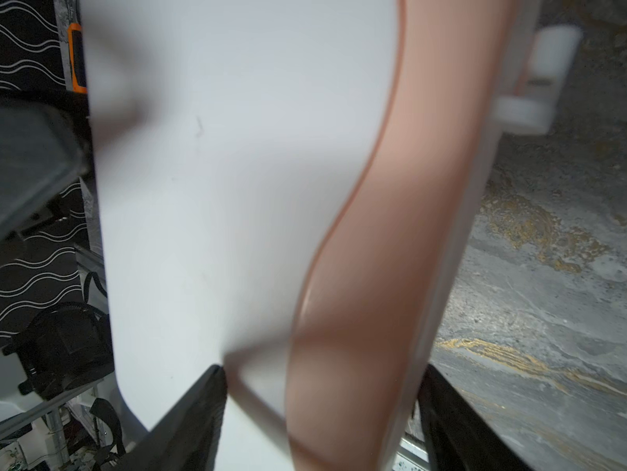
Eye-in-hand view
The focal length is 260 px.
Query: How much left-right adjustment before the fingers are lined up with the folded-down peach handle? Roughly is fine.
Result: Taken left-right from the claw, the folded-down peach handle is located 0.02 m to the right.
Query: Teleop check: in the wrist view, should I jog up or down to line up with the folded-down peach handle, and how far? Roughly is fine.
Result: For the arm to point straight at the folded-down peach handle, its up/down shift in the gripper's own frame is 0.09 m up.
